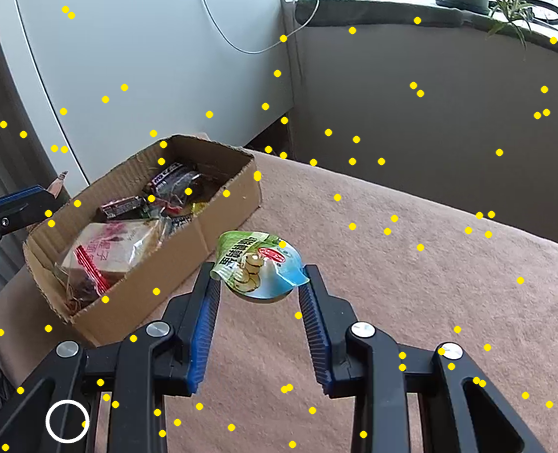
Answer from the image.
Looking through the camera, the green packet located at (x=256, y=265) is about one hundred eight millimetres away.
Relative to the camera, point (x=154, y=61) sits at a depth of four hundred seventeen millimetres.
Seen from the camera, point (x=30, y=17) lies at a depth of two hundred eleven millimetres.
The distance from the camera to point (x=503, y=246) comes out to two hundred sixty-six millimetres.
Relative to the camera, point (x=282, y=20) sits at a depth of six hundred fifty-one millimetres.
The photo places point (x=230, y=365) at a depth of two hundred twenty-two millimetres.
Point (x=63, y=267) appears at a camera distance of two hundred fifty-two millimetres.
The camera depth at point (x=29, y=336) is two hundred thirty-four millimetres.
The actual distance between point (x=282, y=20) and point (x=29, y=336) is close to eight hundred thirty-two millimetres.
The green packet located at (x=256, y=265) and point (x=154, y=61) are four hundred sixty-three millimetres apart.
